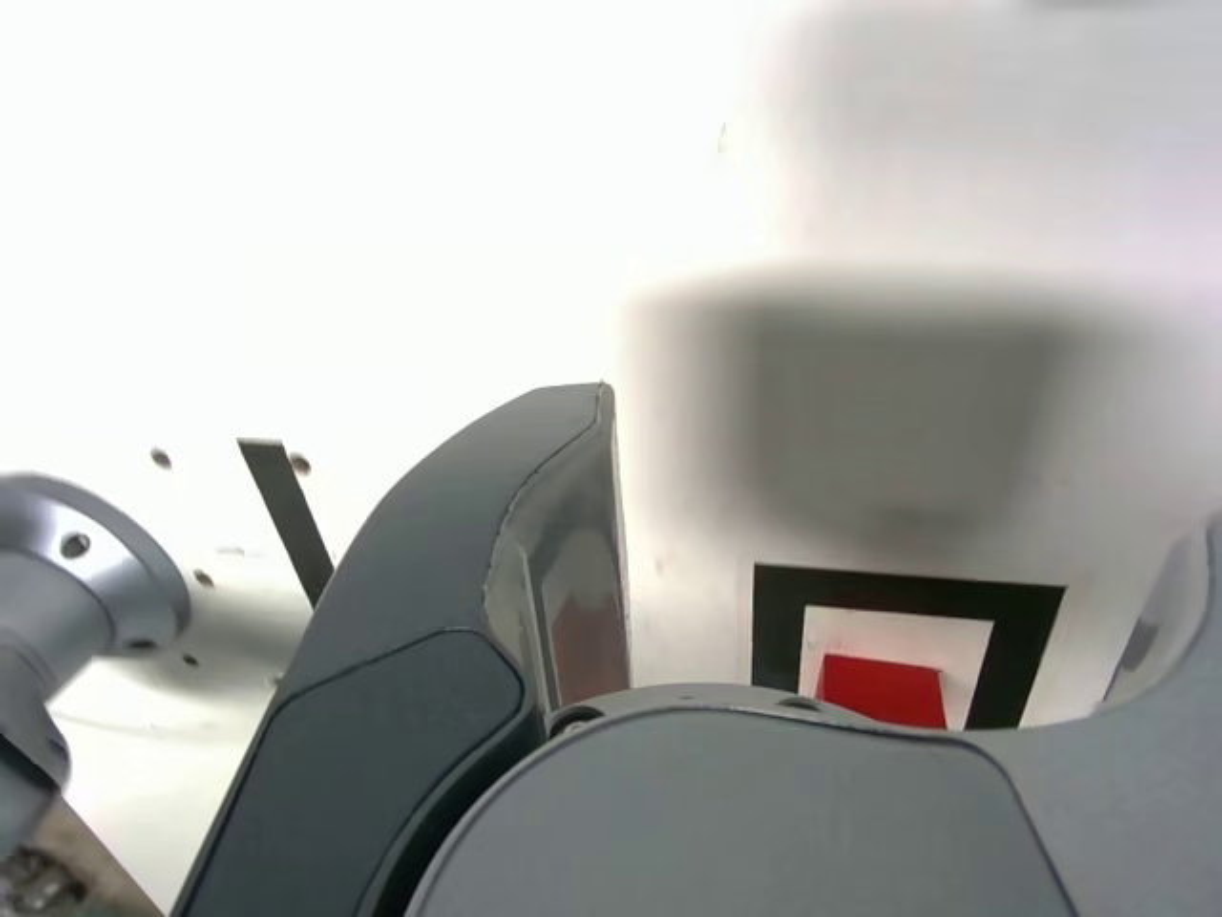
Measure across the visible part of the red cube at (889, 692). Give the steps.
Actual size ≈ 4.2 cm
Endpoints: (817, 681), (942, 700)
Size in pixels = √((942 − 817)² + (700 − 681)²) = 126 px
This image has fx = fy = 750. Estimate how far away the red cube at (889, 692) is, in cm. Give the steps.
Distance = focal length × actual size ÷ size in pixels = 750 × 4.2 ÷ 126 = 25.0 cm
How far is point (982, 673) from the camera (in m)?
0.261
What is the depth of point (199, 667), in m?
0.377
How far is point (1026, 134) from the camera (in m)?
0.167
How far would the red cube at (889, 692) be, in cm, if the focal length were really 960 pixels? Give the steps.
Distance = focal length × actual size ÷ size in pixels = 960 × 4.2 ÷ 126 = 32.0 cm
